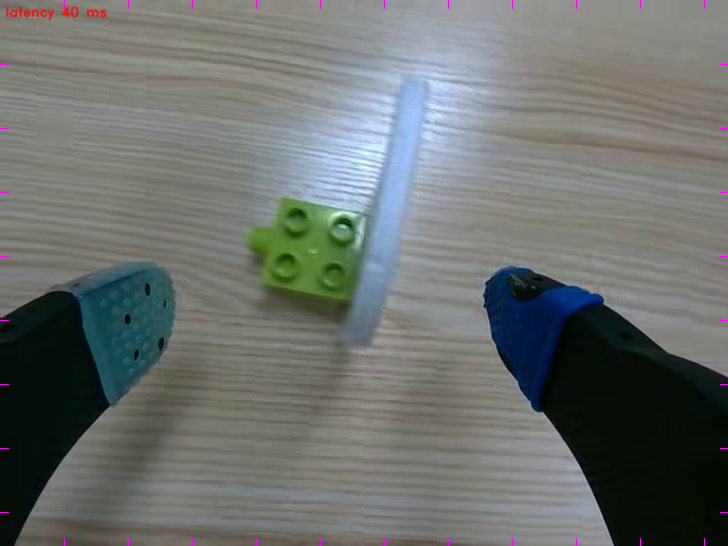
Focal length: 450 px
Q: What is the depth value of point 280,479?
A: roughly 16.5 cm
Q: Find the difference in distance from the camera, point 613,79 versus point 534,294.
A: roughly 10.9 cm
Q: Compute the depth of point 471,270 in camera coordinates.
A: roughly 18.6 cm
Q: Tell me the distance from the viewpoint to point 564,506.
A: roughly 17.4 cm
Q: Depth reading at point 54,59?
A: roughly 17.9 cm
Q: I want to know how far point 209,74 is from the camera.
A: roughly 18.6 cm
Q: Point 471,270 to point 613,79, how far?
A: roughly 11.9 cm
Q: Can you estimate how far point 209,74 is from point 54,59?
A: roughly 6.2 cm
